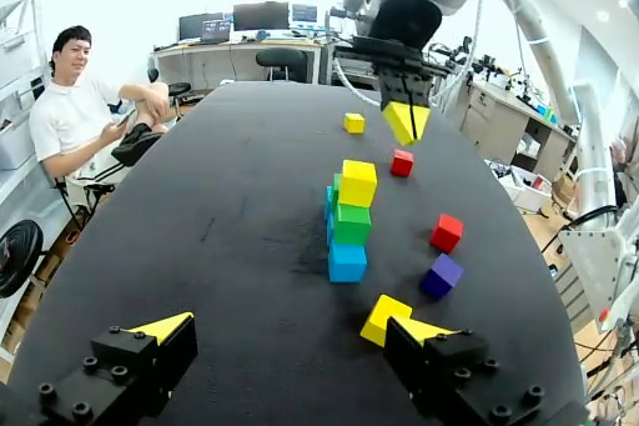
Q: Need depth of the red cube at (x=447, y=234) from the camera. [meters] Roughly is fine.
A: 0.26 meters
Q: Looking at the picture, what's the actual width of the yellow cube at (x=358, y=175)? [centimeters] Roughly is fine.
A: 3 centimeters
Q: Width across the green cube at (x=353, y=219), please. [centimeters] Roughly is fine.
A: 3 centimeters
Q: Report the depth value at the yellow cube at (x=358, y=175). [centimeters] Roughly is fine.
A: 22 centimeters
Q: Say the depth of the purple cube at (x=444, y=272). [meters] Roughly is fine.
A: 0.22 meters
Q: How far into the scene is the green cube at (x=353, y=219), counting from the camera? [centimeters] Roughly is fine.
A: 22 centimeters
